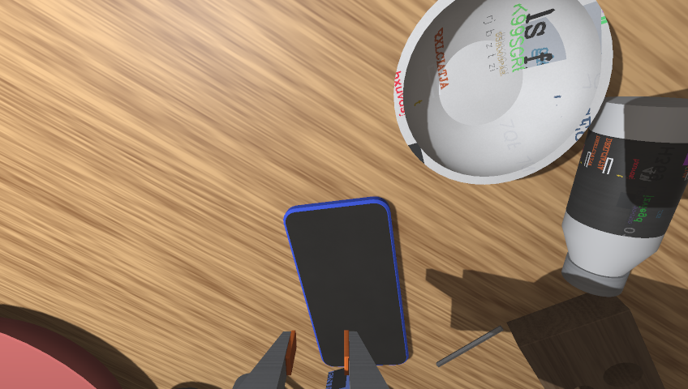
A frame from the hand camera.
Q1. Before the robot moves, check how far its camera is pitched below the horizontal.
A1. ~66 degrees.

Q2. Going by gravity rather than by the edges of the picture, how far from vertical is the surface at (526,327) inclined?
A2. ~0 degrees.

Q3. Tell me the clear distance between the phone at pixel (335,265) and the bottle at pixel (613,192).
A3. ~10.0 centimetres.

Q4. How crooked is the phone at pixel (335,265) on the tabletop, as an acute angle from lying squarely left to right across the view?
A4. ~80 degrees.

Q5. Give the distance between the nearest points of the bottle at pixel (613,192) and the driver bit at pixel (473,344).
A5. ~6.7 centimetres.

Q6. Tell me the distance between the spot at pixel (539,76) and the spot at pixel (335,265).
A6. ~16.7 centimetres.

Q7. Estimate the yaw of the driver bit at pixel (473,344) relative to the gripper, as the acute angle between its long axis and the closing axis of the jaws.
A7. ~47 degrees.

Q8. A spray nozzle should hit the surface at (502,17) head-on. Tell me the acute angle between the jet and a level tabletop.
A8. ~53 degrees.

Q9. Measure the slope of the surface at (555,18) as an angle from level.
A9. ~53 degrees.

